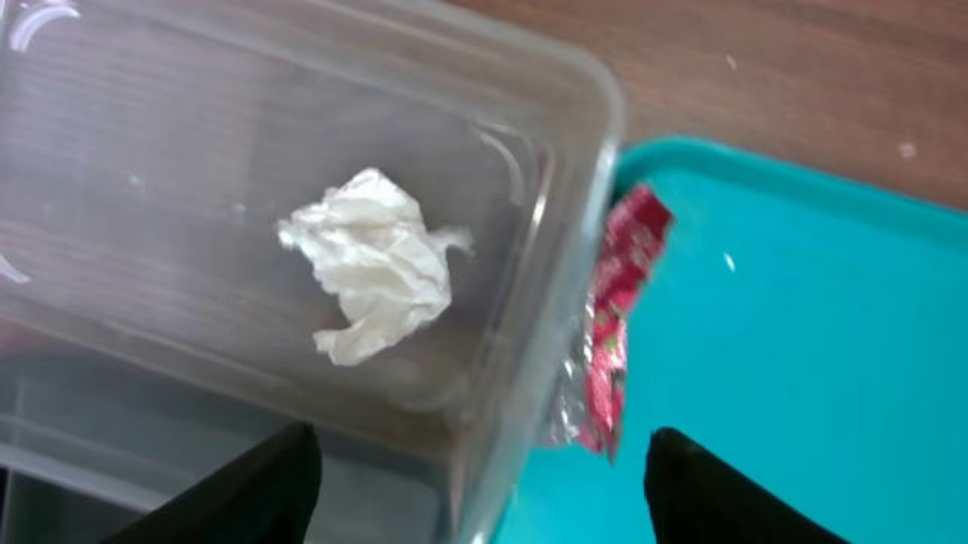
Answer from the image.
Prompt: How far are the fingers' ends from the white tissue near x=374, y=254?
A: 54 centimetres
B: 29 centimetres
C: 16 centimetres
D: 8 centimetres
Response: C: 16 centimetres

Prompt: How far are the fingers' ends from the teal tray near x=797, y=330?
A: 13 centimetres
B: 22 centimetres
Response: B: 22 centimetres

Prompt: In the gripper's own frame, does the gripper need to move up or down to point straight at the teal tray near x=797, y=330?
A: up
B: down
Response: B: down

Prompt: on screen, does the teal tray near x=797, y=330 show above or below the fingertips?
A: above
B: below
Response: A: above

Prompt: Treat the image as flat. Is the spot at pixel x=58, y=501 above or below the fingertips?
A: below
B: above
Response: A: below

